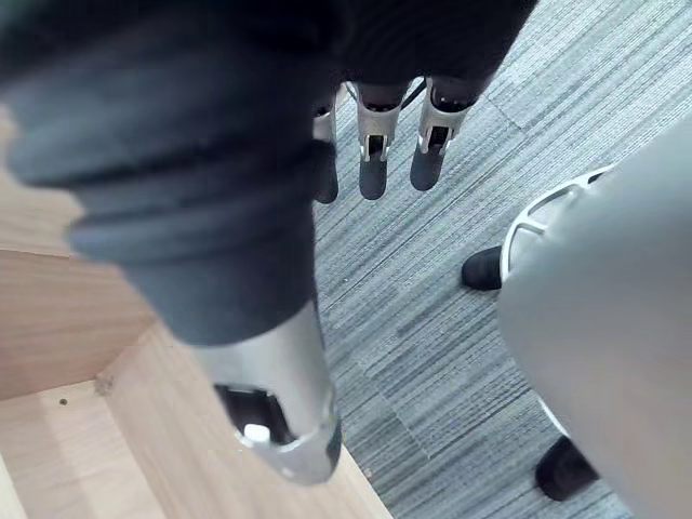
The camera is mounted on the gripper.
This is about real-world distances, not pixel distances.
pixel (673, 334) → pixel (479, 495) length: 583 mm
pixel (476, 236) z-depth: 564 mm
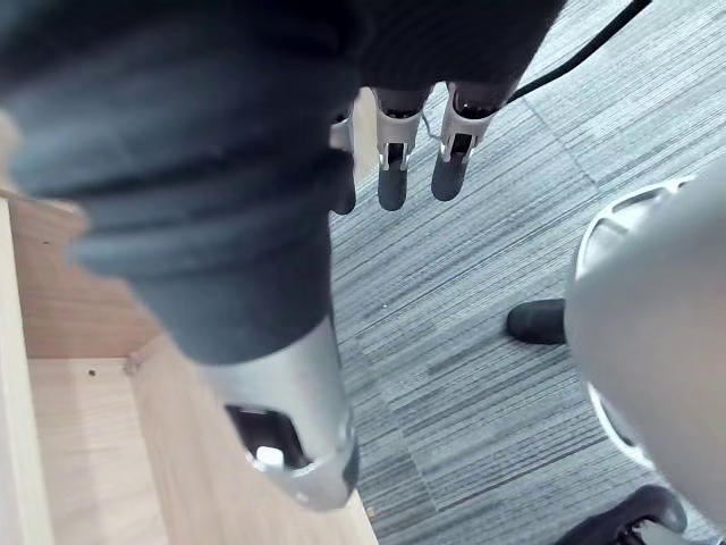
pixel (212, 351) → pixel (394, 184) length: 137 mm
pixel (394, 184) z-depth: 169 mm
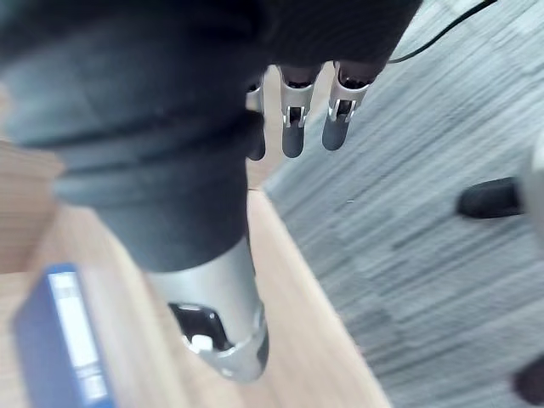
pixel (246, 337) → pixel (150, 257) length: 36 mm
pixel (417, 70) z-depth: 557 mm
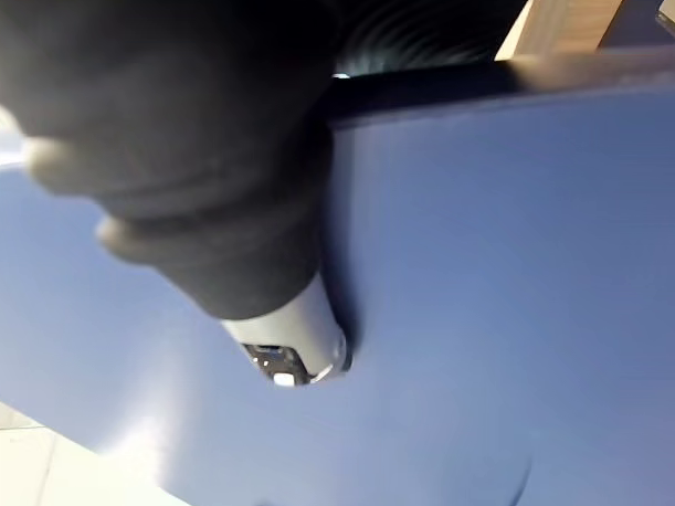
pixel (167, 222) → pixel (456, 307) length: 85 mm
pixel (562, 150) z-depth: 81 mm
